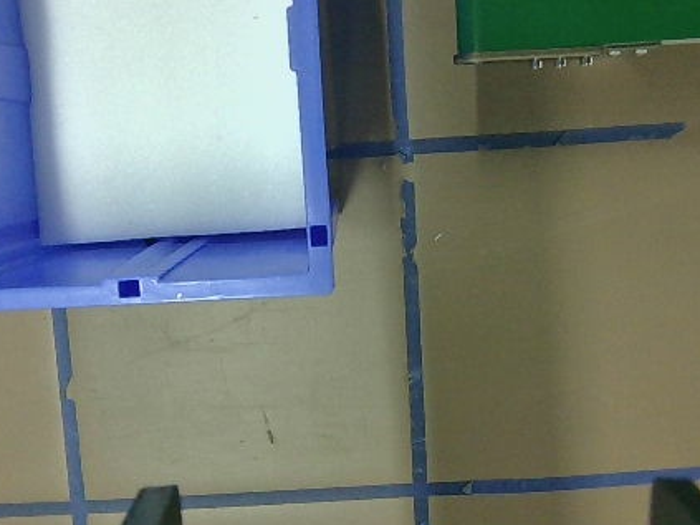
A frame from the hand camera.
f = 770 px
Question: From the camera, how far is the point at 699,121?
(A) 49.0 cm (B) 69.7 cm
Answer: (A)

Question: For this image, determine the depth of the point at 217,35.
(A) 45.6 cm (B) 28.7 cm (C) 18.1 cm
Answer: (A)

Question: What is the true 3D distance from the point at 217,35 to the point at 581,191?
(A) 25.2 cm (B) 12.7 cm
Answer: (A)

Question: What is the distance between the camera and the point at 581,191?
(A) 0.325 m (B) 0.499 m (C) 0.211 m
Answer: (B)

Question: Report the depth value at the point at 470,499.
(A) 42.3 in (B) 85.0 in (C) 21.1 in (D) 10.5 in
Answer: (C)

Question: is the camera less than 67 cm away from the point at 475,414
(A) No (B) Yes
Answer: (B)

